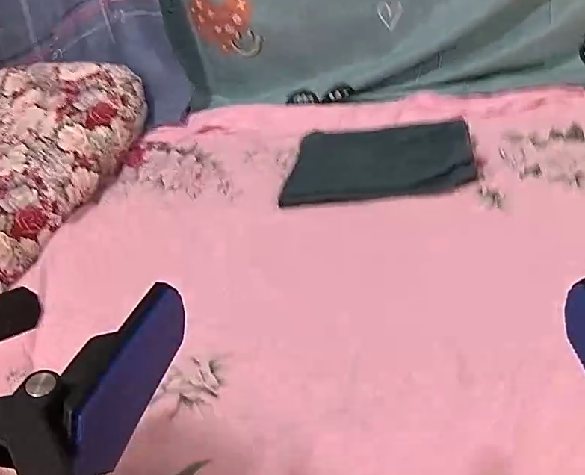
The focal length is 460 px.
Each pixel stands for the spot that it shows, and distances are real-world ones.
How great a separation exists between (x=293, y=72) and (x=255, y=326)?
1.961 ft

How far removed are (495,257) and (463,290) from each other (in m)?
0.061

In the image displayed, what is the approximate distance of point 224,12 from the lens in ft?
2.764

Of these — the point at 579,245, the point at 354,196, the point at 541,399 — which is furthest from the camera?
the point at 354,196

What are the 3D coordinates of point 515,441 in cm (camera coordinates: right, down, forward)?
(14.9, 15.4, 28.1)

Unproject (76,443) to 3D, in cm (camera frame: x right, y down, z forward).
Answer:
(-4.0, 3.8, 7.1)

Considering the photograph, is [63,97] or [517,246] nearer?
[517,246]

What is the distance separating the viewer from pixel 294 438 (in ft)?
1.117

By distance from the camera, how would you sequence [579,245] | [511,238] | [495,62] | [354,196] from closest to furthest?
1. [579,245]
2. [511,238]
3. [354,196]
4. [495,62]

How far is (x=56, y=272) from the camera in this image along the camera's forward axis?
2.113 feet

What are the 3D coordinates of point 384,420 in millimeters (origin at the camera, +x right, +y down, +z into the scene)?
(64, 144, 333)

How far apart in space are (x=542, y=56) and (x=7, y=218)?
0.971m

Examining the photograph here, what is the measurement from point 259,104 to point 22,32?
74.4cm

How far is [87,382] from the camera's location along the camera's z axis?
80mm

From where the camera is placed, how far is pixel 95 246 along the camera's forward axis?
0.682 meters

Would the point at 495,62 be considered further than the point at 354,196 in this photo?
Yes

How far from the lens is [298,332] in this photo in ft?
1.457

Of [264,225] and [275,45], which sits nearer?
[264,225]

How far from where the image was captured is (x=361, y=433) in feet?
1.082

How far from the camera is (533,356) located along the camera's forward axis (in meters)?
0.338

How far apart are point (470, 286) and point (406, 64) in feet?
1.643

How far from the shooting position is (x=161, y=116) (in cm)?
96.9

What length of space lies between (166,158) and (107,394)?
84.5cm
